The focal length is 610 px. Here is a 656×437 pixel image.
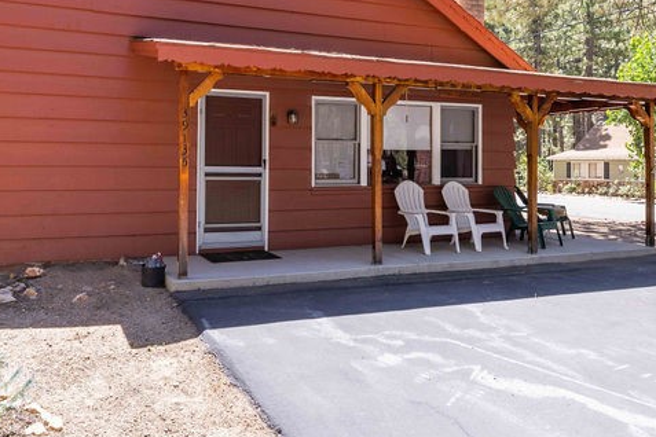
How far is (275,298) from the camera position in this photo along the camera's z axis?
547cm

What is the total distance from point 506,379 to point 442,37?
18.3ft

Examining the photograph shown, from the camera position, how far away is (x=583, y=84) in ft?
23.9

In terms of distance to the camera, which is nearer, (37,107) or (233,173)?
(37,107)

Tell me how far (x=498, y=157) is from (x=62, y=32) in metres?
5.91

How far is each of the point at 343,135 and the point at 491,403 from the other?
4.75 metres

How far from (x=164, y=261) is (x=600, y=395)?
4062mm

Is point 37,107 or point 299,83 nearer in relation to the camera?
point 37,107

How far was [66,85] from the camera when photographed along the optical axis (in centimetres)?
609

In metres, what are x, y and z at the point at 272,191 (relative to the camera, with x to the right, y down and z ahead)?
(-0.68, -0.36, 7.30)

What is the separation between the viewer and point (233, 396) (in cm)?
356

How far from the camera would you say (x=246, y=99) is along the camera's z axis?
7.11 meters

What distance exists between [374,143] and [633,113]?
13.4 ft

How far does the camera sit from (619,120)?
40.4ft

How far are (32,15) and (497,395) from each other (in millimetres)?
5497

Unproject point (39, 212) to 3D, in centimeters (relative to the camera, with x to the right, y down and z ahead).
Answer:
(-297, -9, 611)

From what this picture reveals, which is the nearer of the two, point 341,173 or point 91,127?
point 91,127

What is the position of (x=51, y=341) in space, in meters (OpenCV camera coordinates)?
(-1.95, 0.84, 4.30)

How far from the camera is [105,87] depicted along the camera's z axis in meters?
6.26

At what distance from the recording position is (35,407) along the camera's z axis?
10.4 ft

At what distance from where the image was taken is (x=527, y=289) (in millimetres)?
6210
